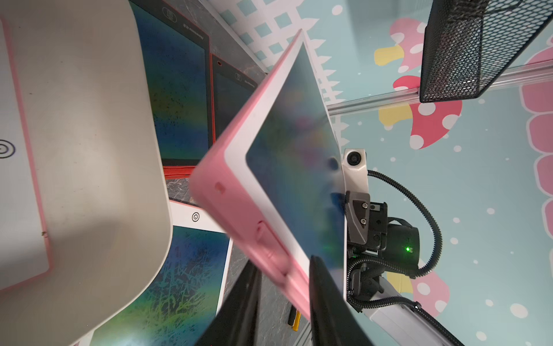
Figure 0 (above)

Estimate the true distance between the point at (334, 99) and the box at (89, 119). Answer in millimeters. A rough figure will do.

approximately 682 mm

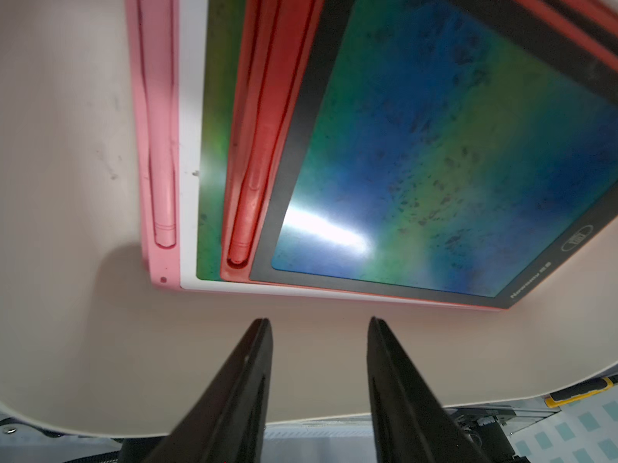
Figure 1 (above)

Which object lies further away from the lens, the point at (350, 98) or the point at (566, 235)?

the point at (566, 235)

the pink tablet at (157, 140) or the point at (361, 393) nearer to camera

the pink tablet at (157, 140)

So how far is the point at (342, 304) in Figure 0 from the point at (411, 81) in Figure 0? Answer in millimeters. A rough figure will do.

approximately 754 mm

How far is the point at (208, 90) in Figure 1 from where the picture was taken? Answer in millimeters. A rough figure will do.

approximately 91 mm

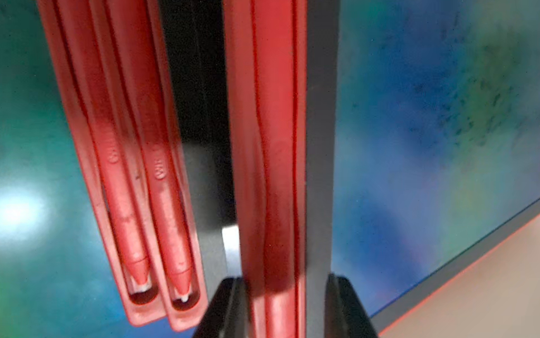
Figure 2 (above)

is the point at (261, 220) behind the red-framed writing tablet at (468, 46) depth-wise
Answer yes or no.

no

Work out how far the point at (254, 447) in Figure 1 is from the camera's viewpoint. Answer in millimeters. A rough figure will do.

approximately 81 mm

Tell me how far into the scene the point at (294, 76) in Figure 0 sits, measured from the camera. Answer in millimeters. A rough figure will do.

approximately 140 mm

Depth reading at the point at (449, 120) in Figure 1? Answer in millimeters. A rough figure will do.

approximately 102 mm

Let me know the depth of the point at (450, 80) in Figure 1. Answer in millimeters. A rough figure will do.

approximately 93 mm

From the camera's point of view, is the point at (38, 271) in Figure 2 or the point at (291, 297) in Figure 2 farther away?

the point at (38, 271) in Figure 2

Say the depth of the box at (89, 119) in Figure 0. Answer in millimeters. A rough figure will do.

approximately 186 mm

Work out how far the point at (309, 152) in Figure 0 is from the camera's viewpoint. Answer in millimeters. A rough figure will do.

approximately 148 mm

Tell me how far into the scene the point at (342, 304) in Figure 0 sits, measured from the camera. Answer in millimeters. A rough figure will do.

approximately 63 mm

